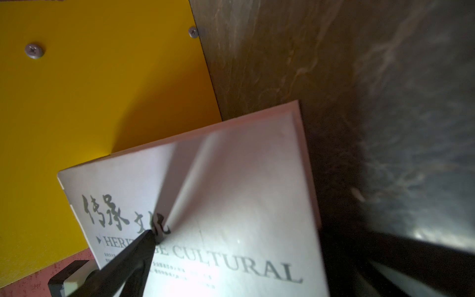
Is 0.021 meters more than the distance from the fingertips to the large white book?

no

